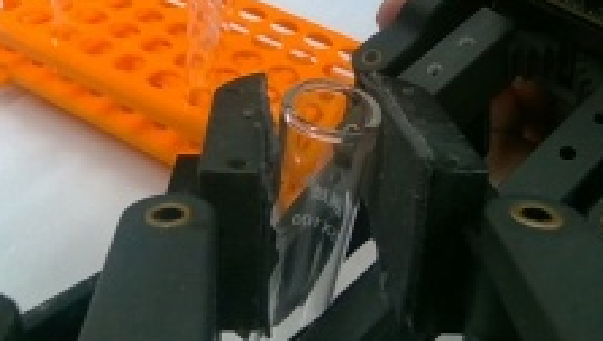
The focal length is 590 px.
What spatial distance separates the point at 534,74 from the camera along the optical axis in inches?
5.46

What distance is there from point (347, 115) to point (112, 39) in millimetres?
248

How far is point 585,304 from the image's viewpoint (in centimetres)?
6.1

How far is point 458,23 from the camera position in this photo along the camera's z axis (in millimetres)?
141

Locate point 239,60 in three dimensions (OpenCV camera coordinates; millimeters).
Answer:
(-35, -61, 319)

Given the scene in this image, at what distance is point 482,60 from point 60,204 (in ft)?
0.735

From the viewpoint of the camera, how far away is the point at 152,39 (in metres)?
0.314

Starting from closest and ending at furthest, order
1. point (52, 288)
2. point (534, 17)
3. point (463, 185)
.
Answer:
point (463, 185) < point (534, 17) < point (52, 288)

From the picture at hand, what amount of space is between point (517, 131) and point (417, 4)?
59 mm

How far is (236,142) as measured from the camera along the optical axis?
85 mm

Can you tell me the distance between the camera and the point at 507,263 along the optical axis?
6.8 centimetres

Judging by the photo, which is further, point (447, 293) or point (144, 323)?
point (447, 293)

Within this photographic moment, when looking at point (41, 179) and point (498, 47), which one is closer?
point (498, 47)

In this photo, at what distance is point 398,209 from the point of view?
0.085m

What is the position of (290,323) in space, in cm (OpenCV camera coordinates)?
(-0.2, 2.4, 9.8)

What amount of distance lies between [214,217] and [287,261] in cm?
2.2

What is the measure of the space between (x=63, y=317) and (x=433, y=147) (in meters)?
0.052

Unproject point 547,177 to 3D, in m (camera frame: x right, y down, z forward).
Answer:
(0.045, 0.001, 0.113)

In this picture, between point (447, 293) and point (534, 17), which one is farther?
point (534, 17)

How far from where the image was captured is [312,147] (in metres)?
0.085

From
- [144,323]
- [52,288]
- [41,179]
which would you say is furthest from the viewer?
[41,179]

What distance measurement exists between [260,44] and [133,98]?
0.089 metres

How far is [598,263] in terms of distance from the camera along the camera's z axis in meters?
0.066
